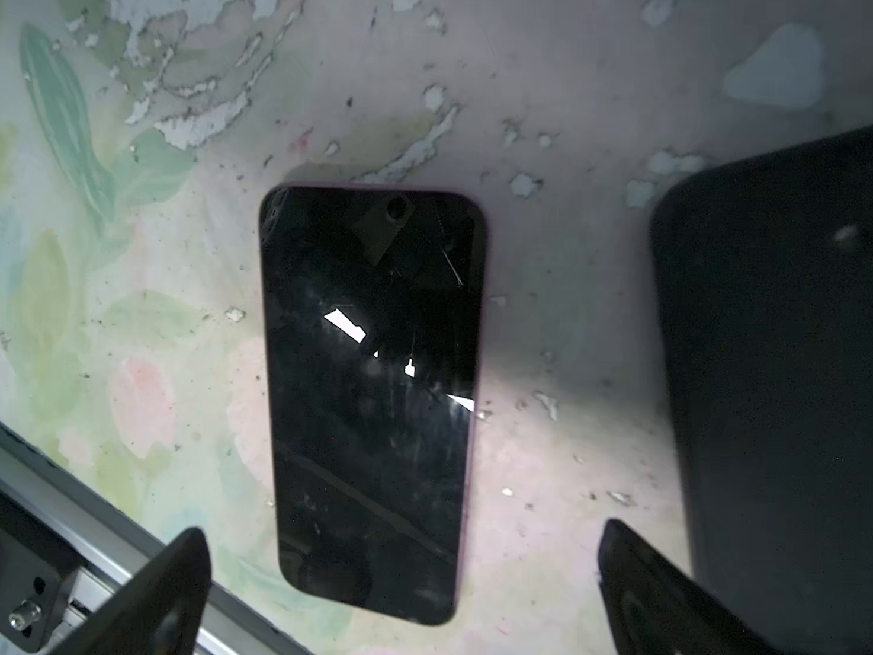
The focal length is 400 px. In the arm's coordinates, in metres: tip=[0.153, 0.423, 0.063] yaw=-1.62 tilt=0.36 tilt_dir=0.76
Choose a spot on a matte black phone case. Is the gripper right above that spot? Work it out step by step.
Matte black phone case: pixel (804, 405)
Where the gripper would land: (425, 449)
Gap right in the image ≈ 0.105 m
Gap up in the image ≈ 0.023 m
Image right, in the arm's axes = (cos(yaw), sin(yaw)) = (cos(-1.62), sin(-1.62)) = (-0.049, -0.999)
Image up, in the arm's axes = (-sin(yaw), cos(yaw)) = (0.999, -0.049)
Move = gap right × image right + gap up × image up = 0.105 × (-0.049, -0.999) + 0.023 × (0.999, -0.049) = (0.018, -0.106) m
Goal = tip + move = (0.153, 0.423) + (0.018, -0.106) = (0.171, 0.317) m
Length of the move = √(0.018² + (-0.106)²) = 0.108 m
Lined up (within 0.02 m)? 0.108 ≥ 0.02, so no
